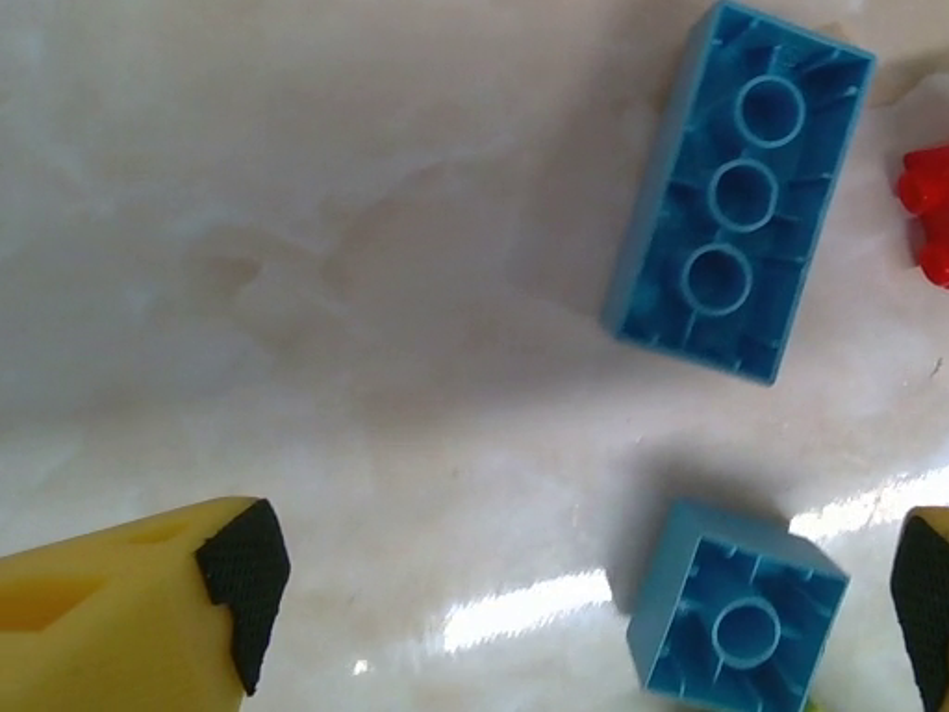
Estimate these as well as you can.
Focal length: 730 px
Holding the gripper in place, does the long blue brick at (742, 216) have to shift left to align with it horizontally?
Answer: yes
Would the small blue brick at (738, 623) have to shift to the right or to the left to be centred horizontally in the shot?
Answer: left
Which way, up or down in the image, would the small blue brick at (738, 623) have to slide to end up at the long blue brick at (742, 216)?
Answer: up
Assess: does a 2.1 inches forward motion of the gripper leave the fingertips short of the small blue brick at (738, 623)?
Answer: no
